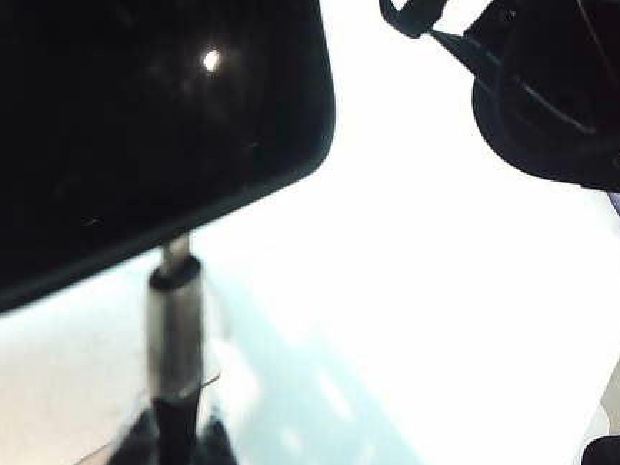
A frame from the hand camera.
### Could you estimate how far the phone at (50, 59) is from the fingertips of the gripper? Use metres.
0.058 metres.

